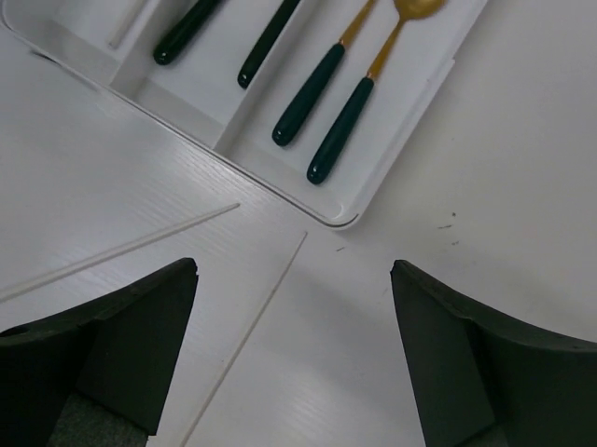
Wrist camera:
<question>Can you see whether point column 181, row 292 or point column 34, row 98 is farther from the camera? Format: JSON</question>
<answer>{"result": "point column 34, row 98"}</answer>
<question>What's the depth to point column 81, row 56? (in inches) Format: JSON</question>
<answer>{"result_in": 10.4}</answer>
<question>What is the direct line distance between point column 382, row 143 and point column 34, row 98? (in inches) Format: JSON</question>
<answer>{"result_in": 10.4}</answer>
